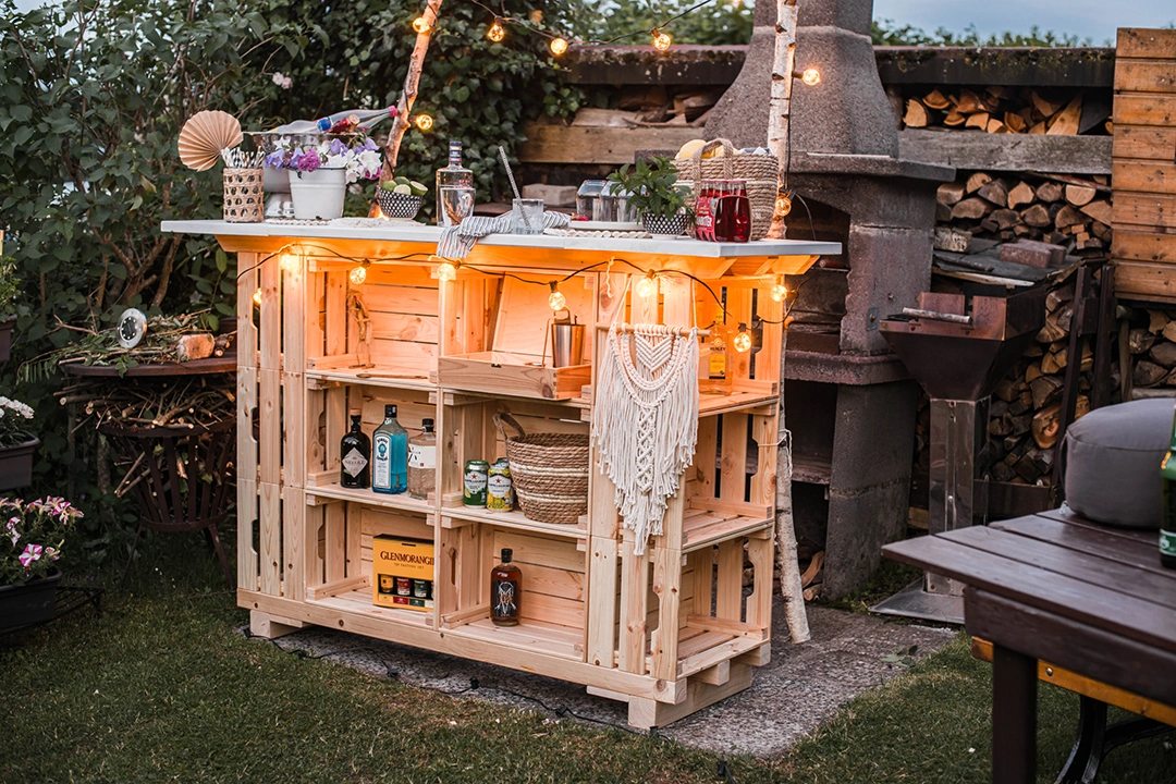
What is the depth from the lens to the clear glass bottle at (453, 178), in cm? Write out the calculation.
Edge pixels: (454, 140), (456, 225)
True span parallel to the image plane: about 26.9 cm
Span in pixels = sqrt((456 - 454)^2 + (225 - 140)^2) = 85 px
Focal length: about 1310 px
Distance from the camera = focal length * true span / span in pixels = 1310 * 26.9 / 85 = 414.6 cm
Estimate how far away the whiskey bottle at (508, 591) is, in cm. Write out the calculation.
Edge pixels: (507, 548), (504, 626)
True span parallel to the image plane: about 26.0 cm
Span in pixels = sqrt((507 - 504)^2 + (626 - 548)^2) = 78 px
Distance from the camera = focal length * true span / span in pixels = 1310 * 26.0 / 78 = 436.7 cm
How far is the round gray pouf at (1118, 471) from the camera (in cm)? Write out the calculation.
Edge pixels: (1131, 400), (1131, 527)
True span parallel to the image plane: about 25.8 cm
Span in pixels = 527 - 400 = 127 px
Distance from the camera = focal length * true span / span in pixels = 1310 * 25.8 / 127 = 266.1 cm
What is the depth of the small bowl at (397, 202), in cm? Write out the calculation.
Edge pixels: (377, 197), (421, 206)
True span parallel to the image plane: about 15.4 cm
Span in pixels = sqrt((421 - 377)^2 + (206 - 197)^2) = 45 px
Distance from the camera = focal length * true span / span in pixels = 1310 * 15.4 / 45 = 448.3 cm
